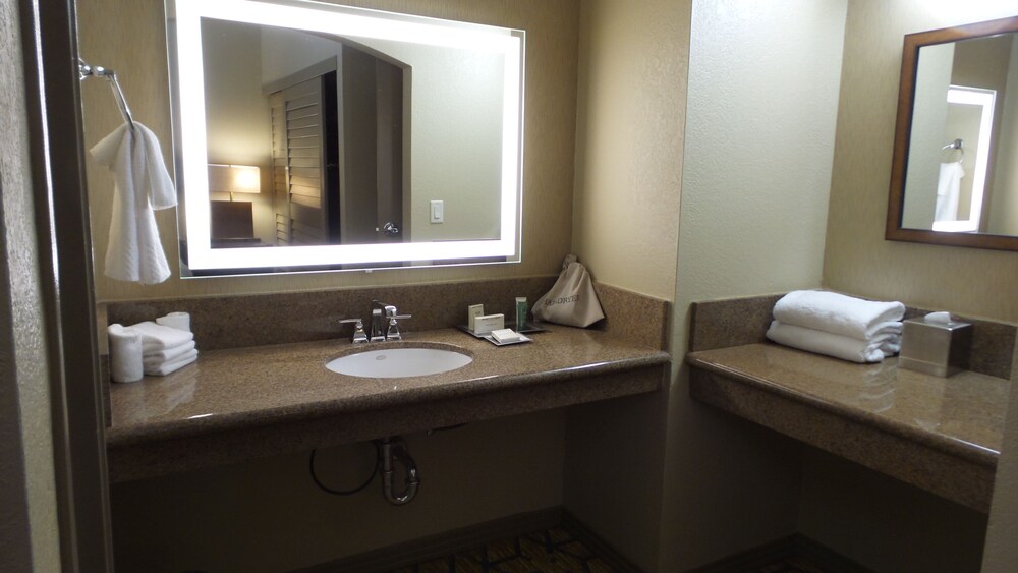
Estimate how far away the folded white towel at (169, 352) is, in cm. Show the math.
Edge pixels: (143, 357), (194, 348)
Physical span ≈ 12.4 cm
Span in the image = √((194 − 143)² + (357 − 348)²) = 52 px
Focal length ≈ 640 px
Distance from the camera = focal length × physical span ÷ span in the image = 640 × 12.4 ÷ 52 = 152.6 cm
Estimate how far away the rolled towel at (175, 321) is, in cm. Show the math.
Edge pixels: (155, 318), (191, 327)
Physical span ≈ 9.3 cm
Span in the image = √((191 − 155)² + (327 − 318)²) = 37 px
Distance from the camera = focal length × physical span ÷ span in the image = 640 × 9.3 ÷ 37 = 160.9 cm
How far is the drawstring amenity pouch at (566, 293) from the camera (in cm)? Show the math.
Edge pixels: (531, 312), (604, 312)
Physical span ≈ 24.6 cm
Span in the image = 604 − 531 = 73 px
Distance from the camera = focal length × physical span ÷ span in the image = 640 × 24.6 ÷ 73 = 215.7 cm
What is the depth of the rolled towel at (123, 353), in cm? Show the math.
Edge pixels: (119, 324), (125, 383)
Physical span ≈ 13.6 cm
Span in the image = √((125 − 119)² + (383 − 324)²) = 59 px
Distance from the camera = focal length × physical span ÷ span in the image = 640 × 13.6 ÷ 59 = 147.5 cm
